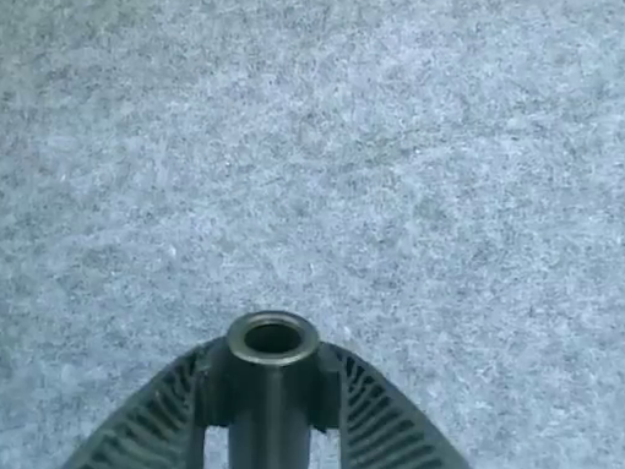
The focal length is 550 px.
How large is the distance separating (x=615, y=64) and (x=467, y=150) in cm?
6.1

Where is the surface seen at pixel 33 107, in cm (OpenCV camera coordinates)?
(-10.1, -4.6, 20.8)

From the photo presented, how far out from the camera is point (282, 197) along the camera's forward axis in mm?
189

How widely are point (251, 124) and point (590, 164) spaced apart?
0.116 meters

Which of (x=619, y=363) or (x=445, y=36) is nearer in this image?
(x=619, y=363)

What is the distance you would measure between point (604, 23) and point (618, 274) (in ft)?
0.300

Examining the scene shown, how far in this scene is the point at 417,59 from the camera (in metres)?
0.198

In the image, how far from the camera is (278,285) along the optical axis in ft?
0.592

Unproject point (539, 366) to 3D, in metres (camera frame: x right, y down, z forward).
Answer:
(0.069, 0.040, 0.165)

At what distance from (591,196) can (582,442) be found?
3.04 inches

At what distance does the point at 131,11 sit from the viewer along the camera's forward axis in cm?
21.4

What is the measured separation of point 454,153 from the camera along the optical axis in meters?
0.187

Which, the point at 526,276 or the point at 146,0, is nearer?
the point at 526,276

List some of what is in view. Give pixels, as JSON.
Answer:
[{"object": "matte black sleeve", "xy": [268, 451]}]

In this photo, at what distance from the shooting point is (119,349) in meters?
0.181

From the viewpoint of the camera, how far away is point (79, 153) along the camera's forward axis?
20.1cm

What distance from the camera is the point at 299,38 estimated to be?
20.5 centimetres
